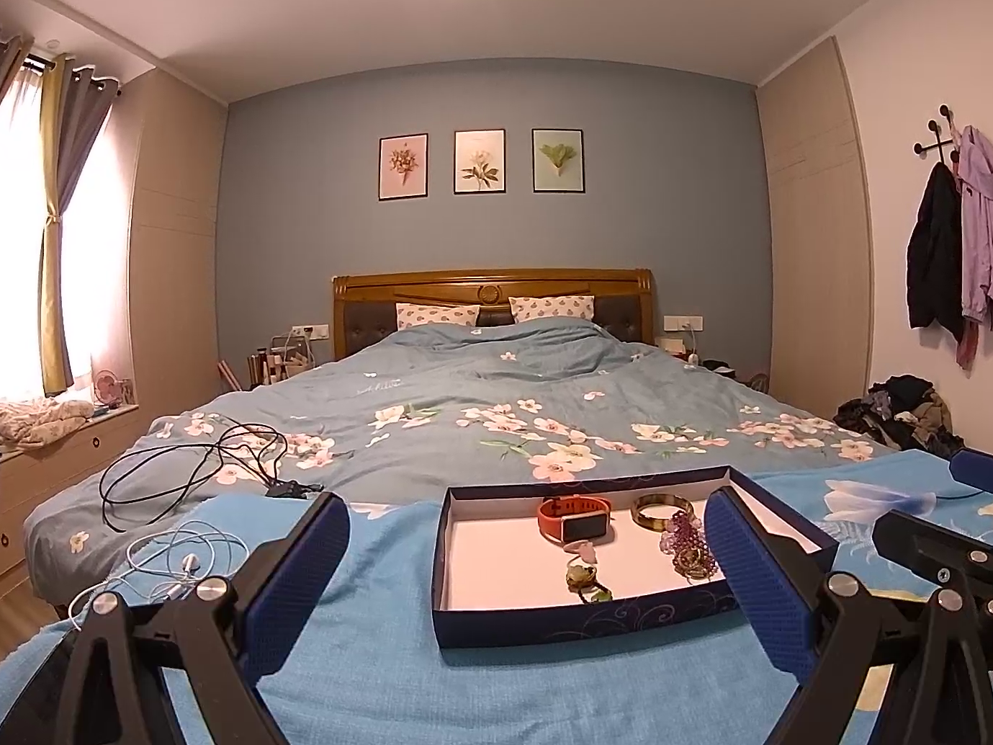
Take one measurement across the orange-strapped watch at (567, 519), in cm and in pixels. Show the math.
Actual size: about 6.2 cm
Endpoints: (538, 523), (609, 515)
Size in the image = sqrt((609 - 538)^2 + (523 - 515)^2) = 71 px
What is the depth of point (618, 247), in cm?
243.7
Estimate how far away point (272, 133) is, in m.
2.240
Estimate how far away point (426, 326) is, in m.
2.163
